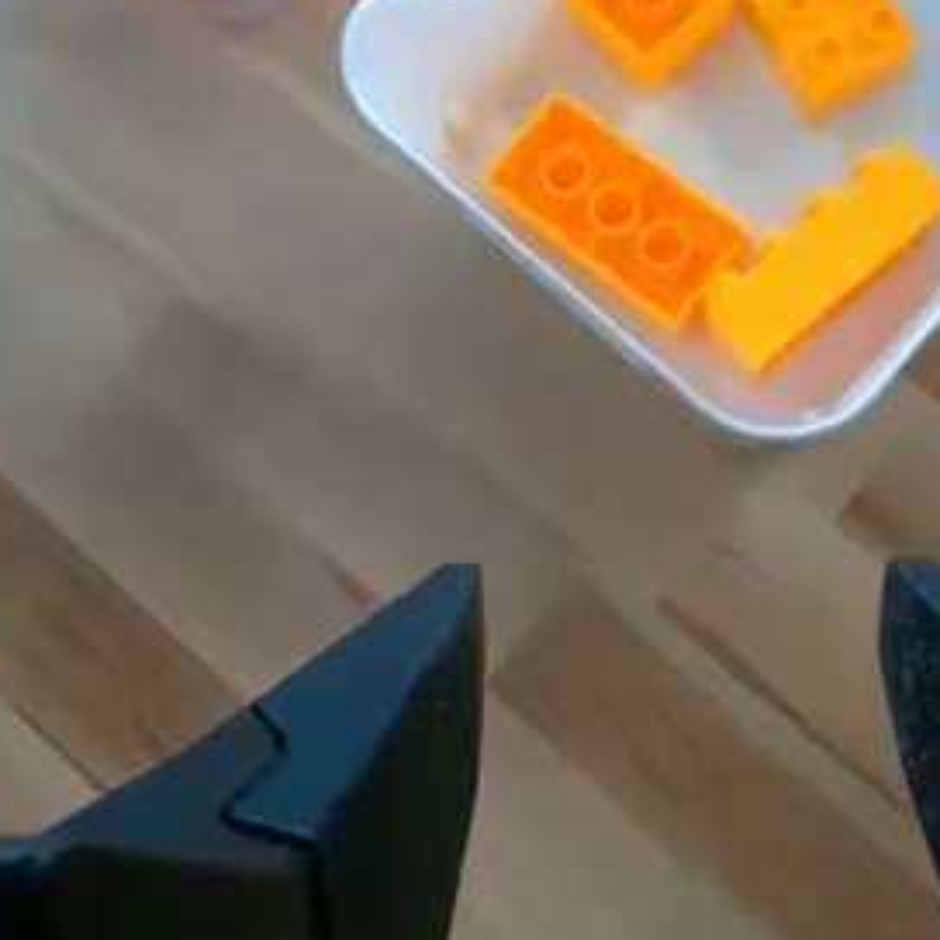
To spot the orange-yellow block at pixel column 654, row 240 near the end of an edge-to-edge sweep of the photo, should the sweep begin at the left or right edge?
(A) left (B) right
A
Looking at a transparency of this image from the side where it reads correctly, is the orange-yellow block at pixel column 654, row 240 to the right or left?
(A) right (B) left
A
